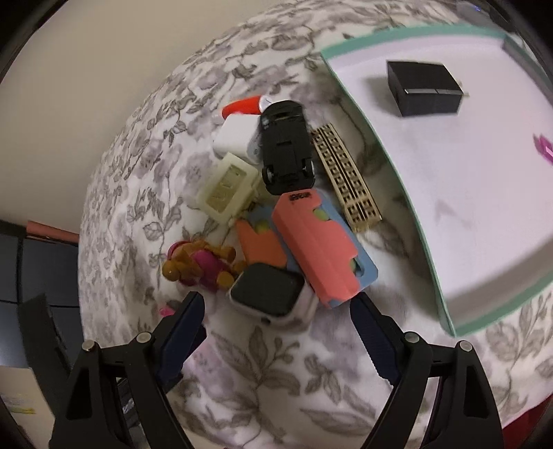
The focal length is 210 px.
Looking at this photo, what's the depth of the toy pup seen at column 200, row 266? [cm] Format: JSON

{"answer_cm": 14.6}

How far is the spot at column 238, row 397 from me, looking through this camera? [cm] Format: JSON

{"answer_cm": 15.0}

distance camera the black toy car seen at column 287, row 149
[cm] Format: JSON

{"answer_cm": 13.5}

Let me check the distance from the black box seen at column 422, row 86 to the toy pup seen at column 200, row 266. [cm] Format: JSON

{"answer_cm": 20.1}

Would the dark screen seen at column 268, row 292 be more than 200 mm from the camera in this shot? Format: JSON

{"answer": false}

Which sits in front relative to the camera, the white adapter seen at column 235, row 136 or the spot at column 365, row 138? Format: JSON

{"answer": "spot at column 365, row 138"}

